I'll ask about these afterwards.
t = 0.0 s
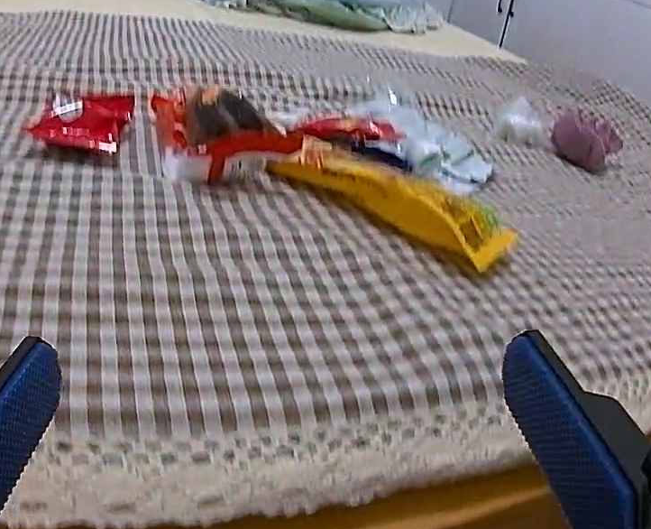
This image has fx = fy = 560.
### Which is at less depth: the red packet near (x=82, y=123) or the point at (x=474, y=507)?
point at (x=474, y=507)

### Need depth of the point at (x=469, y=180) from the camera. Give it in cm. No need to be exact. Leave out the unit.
50

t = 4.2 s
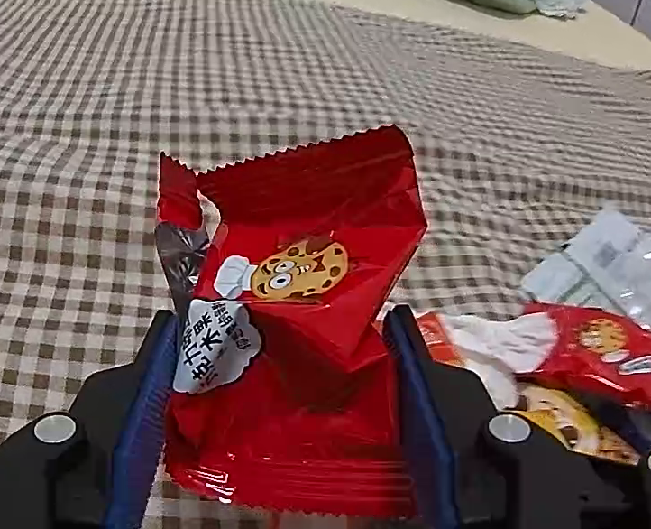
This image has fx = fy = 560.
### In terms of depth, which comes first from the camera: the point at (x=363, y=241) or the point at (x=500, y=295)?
point at (x=363, y=241)

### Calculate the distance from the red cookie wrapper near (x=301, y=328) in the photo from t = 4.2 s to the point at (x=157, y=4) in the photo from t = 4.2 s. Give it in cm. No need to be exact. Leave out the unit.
53

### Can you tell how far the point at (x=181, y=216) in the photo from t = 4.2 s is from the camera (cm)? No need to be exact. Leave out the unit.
13

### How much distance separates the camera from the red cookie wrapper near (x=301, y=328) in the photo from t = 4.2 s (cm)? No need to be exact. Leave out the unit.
10

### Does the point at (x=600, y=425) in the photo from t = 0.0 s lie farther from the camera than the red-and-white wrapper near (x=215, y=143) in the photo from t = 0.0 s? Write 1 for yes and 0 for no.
0

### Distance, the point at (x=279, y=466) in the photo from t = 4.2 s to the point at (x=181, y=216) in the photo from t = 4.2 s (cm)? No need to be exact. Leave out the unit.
6

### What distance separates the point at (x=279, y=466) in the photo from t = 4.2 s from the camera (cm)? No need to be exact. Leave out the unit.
10

